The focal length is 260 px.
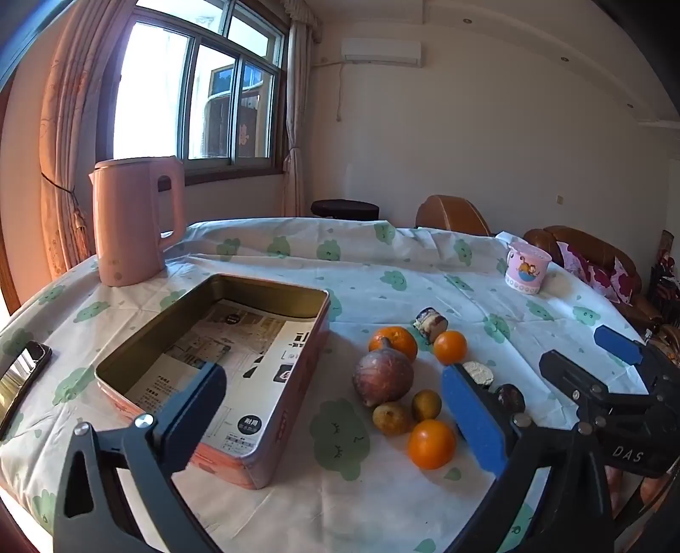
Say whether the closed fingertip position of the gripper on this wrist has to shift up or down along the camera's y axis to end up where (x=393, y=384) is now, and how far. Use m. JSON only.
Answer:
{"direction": "down", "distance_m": 0.033}

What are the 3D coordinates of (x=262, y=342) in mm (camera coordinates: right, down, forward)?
(-73, 53, 259)

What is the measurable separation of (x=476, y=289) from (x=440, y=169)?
7.407 feet

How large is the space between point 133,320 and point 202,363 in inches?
5.46

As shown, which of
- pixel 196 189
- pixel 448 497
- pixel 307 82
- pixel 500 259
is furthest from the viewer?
pixel 307 82

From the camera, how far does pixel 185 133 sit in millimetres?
1112

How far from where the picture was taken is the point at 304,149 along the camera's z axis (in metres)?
2.334

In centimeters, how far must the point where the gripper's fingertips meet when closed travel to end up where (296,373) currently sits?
5.5

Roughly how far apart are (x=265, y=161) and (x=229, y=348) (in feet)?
7.365

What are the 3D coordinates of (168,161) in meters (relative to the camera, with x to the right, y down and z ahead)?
(-0.274, -0.217, 0.332)

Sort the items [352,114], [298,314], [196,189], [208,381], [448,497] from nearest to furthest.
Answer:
1. [208,381]
2. [448,497]
3. [298,314]
4. [196,189]
5. [352,114]

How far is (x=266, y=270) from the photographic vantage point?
1.338 ft

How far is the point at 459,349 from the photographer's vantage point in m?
0.235

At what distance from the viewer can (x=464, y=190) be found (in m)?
2.186

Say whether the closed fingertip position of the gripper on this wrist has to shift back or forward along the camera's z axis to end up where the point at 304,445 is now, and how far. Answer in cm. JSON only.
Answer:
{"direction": "forward", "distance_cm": 3.0}

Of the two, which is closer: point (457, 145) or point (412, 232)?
point (412, 232)

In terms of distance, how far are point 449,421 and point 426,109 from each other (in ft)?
8.795

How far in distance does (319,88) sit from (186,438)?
2932 mm

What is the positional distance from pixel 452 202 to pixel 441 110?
1315mm

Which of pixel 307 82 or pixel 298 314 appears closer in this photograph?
pixel 298 314

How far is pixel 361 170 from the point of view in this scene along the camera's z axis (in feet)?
7.863

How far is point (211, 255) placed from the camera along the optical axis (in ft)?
1.426

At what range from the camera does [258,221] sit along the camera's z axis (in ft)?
1.605

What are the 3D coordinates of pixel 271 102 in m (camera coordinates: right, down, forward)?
(-0.544, -1.684, 1.834)

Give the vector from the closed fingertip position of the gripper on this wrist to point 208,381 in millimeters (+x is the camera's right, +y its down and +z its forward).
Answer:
(-48, 0, -43)

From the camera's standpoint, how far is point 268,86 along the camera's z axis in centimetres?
176.6

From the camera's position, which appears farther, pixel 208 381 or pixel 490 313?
pixel 490 313
